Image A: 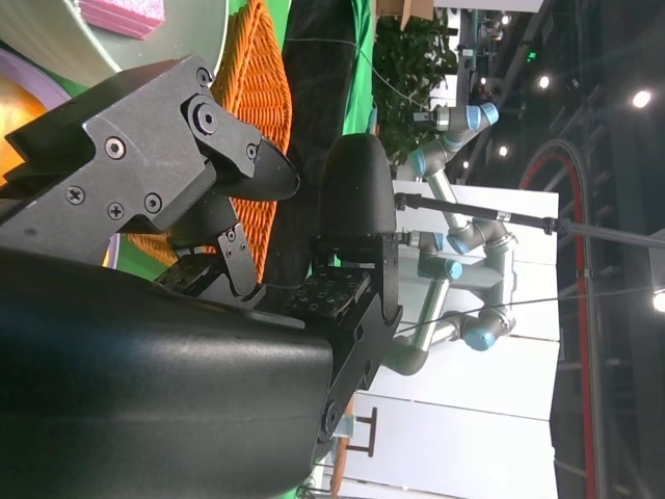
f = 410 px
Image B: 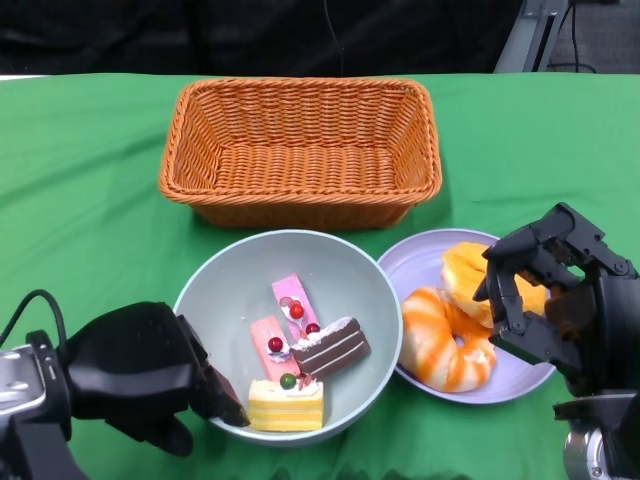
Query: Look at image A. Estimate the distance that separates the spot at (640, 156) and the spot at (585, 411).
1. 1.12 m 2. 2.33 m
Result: 2
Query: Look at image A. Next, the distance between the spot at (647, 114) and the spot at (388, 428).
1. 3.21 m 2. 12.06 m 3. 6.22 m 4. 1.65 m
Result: 1
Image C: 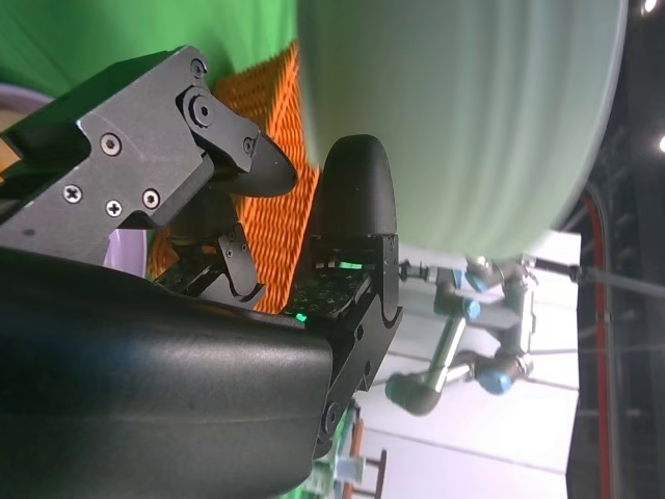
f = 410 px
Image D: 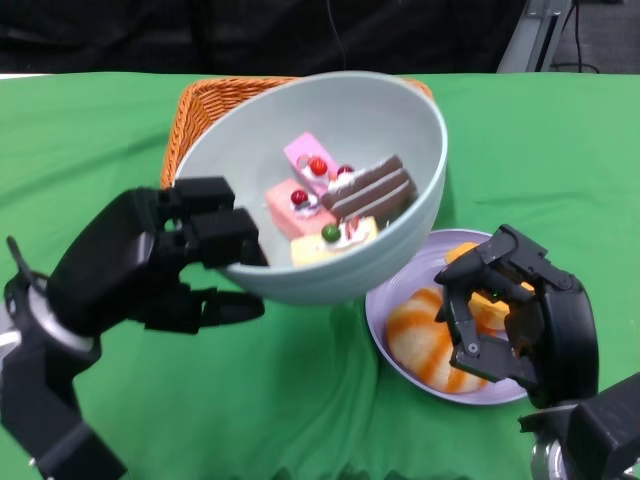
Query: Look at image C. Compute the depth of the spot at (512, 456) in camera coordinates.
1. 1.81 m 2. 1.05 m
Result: 1
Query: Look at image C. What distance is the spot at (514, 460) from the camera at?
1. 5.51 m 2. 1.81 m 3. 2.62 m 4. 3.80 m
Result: 2
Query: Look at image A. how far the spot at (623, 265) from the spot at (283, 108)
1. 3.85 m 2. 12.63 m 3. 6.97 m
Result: 1
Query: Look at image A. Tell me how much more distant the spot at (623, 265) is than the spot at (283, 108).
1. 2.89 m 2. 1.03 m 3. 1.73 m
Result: 1
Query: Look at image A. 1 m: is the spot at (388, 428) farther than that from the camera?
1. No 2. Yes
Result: 2
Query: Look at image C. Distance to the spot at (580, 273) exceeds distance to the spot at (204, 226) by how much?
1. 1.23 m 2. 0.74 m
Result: 2
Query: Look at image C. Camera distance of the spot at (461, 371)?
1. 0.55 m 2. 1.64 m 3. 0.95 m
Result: 2
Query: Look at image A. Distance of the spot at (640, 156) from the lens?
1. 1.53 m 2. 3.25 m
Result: 2
